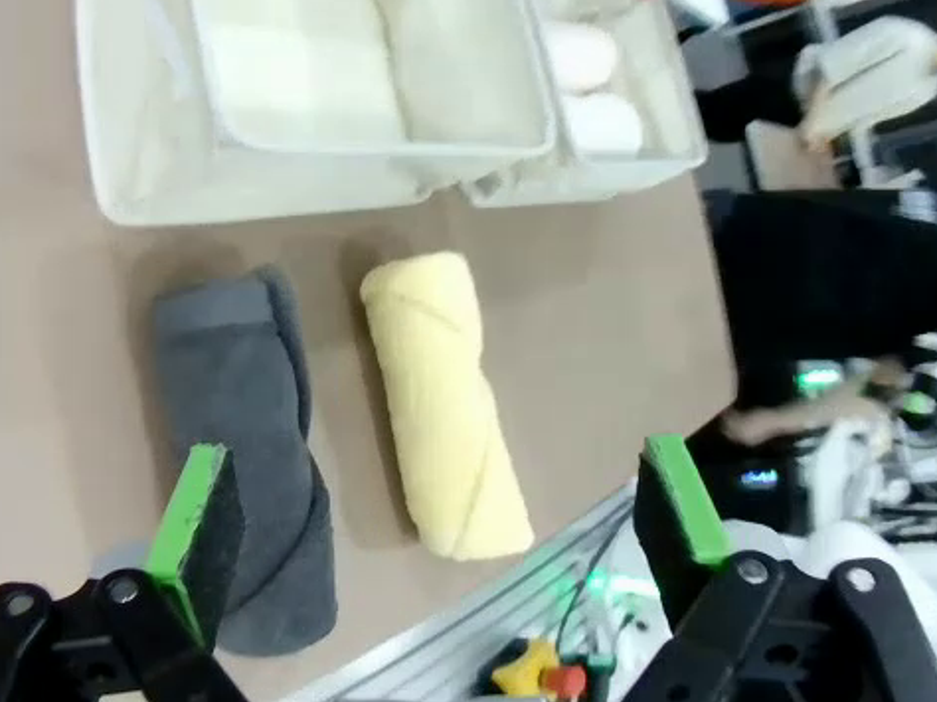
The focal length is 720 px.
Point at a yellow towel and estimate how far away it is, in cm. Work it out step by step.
Location: (461, 489)
Edges: (408, 259), (479, 559)
Apparent size = √((479 − 408)² + (559 − 259)²) = 308 px
Physical size ≈ 21.1 cm
Distance = focal length × physical size / apparent size = 720 × 21.1 / 308 = 49.3 cm
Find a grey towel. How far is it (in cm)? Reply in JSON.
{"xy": [228, 337], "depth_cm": 34.3}
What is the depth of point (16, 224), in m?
0.336
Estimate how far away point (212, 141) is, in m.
0.303
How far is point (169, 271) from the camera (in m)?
0.400
